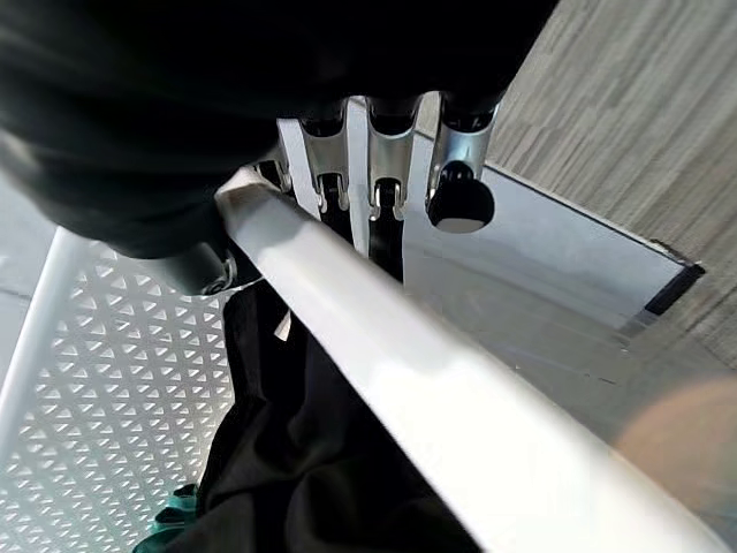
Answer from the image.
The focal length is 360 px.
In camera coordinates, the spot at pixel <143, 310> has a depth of 14.1 cm.
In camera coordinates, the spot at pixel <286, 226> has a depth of 8.0 cm.
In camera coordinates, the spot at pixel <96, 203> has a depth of 6.2 cm.
